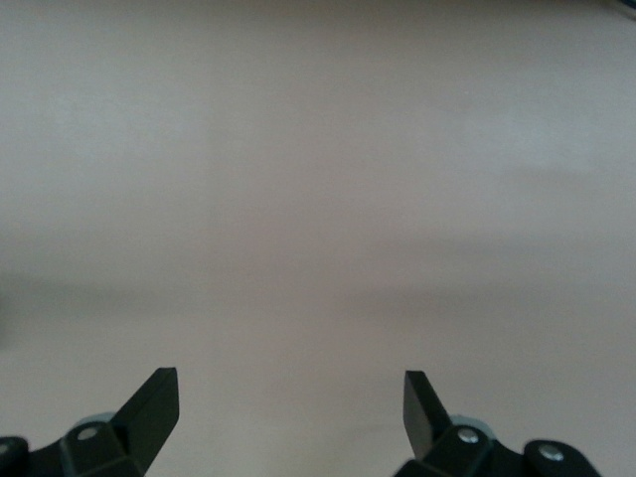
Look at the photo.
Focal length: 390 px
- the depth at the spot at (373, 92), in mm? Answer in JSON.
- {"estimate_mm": 524}
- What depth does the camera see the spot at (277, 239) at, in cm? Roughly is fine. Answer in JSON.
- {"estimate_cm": 56}
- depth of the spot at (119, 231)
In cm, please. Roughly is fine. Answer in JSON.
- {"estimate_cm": 54}
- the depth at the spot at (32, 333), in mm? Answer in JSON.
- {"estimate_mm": 560}
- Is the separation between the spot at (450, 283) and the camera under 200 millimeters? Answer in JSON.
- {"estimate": false}
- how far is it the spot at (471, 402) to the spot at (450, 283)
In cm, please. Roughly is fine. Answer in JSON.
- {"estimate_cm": 21}
